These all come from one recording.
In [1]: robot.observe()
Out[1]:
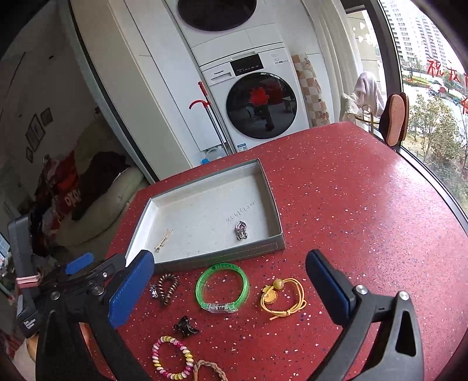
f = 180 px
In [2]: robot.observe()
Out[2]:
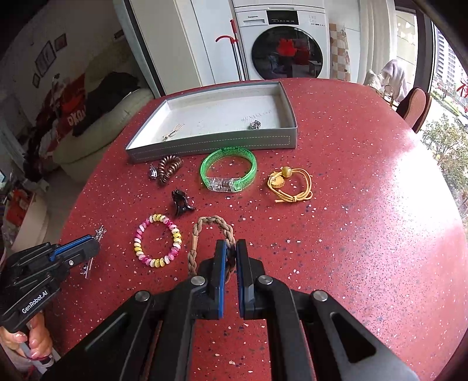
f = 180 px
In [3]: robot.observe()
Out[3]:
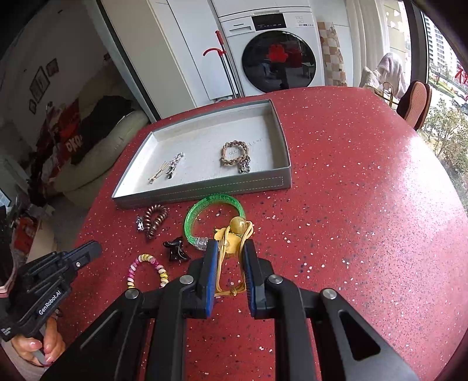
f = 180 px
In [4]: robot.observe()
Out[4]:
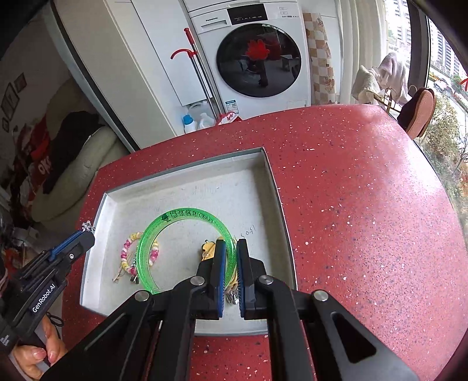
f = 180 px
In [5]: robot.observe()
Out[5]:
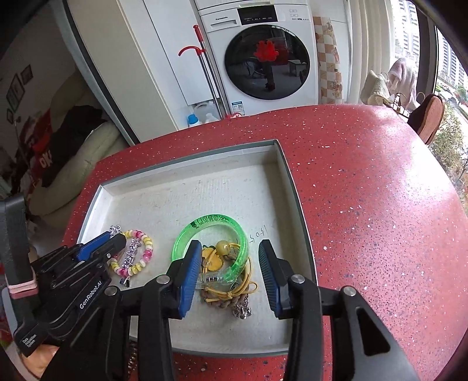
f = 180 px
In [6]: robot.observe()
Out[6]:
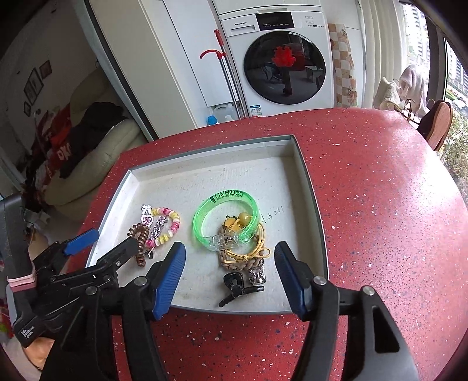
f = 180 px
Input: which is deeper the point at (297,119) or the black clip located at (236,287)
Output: The point at (297,119)
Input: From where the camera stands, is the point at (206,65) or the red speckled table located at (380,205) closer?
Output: The red speckled table located at (380,205)
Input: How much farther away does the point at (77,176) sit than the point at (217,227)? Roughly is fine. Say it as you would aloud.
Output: Fifty-eight centimetres
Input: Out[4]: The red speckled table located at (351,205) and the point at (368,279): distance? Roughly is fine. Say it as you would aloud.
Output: Nine centimetres
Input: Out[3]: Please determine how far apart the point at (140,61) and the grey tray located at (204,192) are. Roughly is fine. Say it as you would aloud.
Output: One hundred two centimetres
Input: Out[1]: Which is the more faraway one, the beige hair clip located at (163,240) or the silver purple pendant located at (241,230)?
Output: The beige hair clip
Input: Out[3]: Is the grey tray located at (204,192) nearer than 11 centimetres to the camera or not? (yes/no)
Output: No
